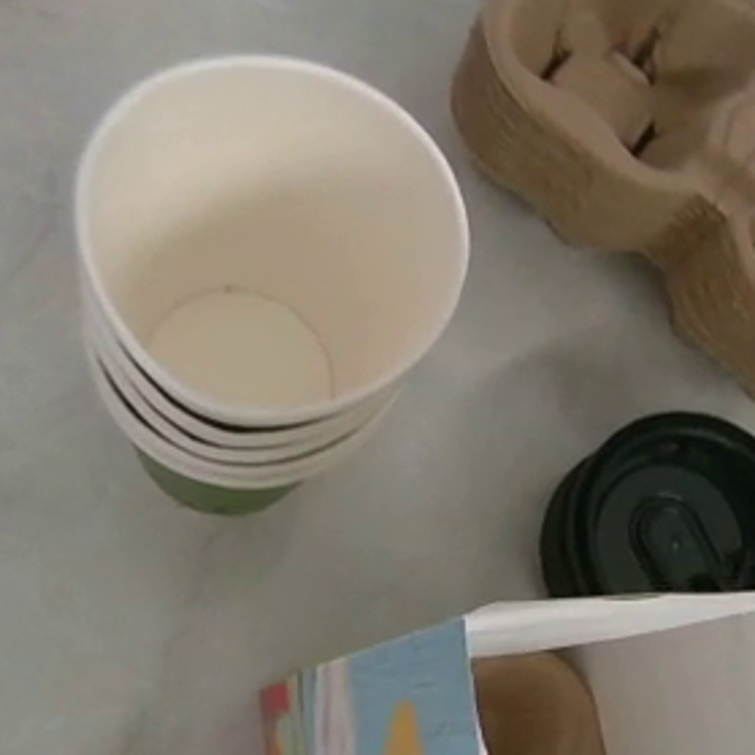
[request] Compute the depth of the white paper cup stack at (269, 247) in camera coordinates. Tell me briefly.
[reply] Along the camera's viewing axis, the white paper cup stack at (269, 247) is 10.8 inches out.
